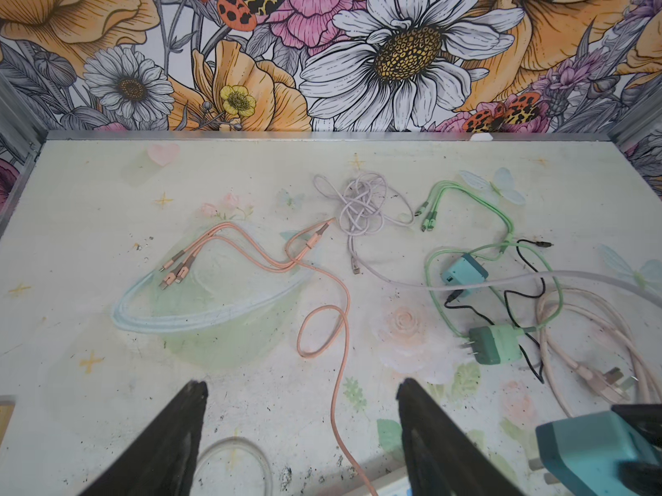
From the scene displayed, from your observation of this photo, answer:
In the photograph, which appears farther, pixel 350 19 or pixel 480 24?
pixel 480 24

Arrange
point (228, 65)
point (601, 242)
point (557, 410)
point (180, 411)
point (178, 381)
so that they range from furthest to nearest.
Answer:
point (601, 242), point (228, 65), point (557, 410), point (178, 381), point (180, 411)

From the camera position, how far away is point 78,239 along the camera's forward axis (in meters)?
0.35

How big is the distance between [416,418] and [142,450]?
2.93 inches

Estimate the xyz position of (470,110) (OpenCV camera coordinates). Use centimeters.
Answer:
(27.4, -25.8, 58.0)

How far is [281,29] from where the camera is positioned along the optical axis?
1.281 feet

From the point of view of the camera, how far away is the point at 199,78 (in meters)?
0.42

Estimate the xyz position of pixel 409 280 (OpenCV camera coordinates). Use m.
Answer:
(0.110, 0.043, 0.417)

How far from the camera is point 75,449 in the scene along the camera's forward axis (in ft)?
0.85

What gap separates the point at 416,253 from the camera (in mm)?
440

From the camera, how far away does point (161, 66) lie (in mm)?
399

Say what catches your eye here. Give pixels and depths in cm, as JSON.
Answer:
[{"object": "held plug", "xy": [594, 455], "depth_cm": 16.9}, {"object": "green charger", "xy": [492, 343], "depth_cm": 36.4}]

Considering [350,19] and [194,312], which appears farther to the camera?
[350,19]

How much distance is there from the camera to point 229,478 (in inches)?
10.92

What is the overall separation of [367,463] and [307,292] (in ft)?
0.61

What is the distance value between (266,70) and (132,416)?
475mm

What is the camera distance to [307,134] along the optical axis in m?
0.54

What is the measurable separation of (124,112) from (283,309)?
428mm
